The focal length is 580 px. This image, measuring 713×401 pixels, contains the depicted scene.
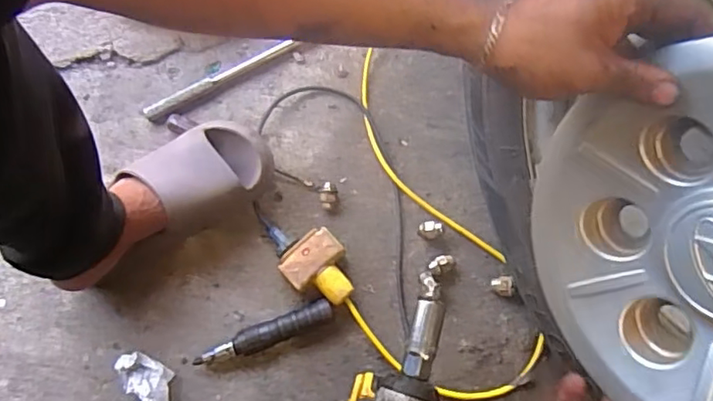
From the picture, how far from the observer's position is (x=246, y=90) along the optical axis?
800mm

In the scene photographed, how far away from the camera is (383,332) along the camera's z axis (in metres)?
0.74

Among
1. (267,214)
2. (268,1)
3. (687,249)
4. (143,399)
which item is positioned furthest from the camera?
(267,214)

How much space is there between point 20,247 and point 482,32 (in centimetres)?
48.3

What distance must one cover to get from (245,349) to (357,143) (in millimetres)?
300

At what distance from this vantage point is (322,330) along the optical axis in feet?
2.43

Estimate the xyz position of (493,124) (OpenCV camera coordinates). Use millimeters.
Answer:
(142, -80, 606)

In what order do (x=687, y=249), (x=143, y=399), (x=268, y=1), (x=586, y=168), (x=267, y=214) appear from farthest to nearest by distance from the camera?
(x=267, y=214) > (x=143, y=399) > (x=586, y=168) > (x=687, y=249) > (x=268, y=1)

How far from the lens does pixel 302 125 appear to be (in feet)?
2.61

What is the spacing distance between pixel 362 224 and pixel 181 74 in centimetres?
33.3

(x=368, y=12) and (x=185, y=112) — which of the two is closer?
(x=368, y=12)

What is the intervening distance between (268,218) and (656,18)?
1.779 ft

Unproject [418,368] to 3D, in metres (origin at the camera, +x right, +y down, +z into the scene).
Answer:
(0.052, 0.141, 0.507)

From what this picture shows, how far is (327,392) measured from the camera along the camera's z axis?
71.7cm

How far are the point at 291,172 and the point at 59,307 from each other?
33.3 centimetres

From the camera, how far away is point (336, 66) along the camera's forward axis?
32.25 inches

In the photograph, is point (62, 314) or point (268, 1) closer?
point (268, 1)

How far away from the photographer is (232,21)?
1.096 ft

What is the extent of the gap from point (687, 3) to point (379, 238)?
0.50 metres

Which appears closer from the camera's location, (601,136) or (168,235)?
(601,136)

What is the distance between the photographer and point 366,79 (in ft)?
2.68

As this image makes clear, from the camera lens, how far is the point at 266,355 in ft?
2.38

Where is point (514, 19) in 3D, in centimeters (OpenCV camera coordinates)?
(9.0, -10.3, 32.5)
